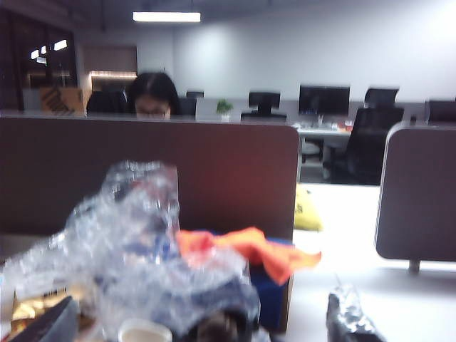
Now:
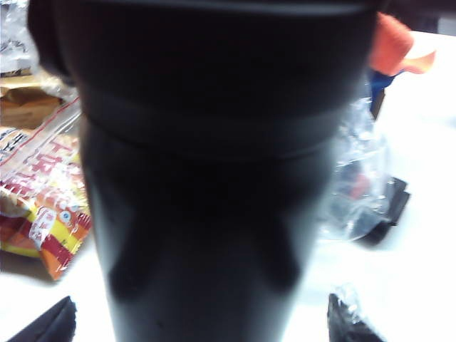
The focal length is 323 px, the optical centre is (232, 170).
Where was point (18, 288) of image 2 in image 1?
out of view
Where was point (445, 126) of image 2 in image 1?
[355, 286]
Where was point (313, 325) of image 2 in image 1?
out of view
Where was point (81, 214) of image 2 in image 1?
out of view
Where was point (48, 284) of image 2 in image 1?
out of view
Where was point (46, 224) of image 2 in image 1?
out of view
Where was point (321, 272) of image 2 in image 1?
out of view
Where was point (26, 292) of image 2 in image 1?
out of view
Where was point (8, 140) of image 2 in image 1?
out of view
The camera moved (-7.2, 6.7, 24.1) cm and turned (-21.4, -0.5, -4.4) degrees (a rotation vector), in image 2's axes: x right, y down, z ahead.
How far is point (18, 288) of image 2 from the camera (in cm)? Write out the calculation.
Same point in image 1: out of view, so can't triangulate
Depth by eye: about 21.9 cm
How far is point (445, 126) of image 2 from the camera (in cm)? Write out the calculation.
Same point in image 1: (355, 286)
Lens distortion: small
With the camera's turn undone = (355, 286) rotated by (21.4, 0.5, 4.4) degrees = (346, 169)
Disparity in x = 346 - 445 = -99 px
Pixels from centre = 346 - 232 = 114 px
Depth = (focal length * move right - pixels from centre * move ahead) / disparity = (323 * (-7.2) - 114 * 24.1) / (-99) = (-2325.6 - 2747.4) / (-99) = -5073 / (-99) = 51.2 cm
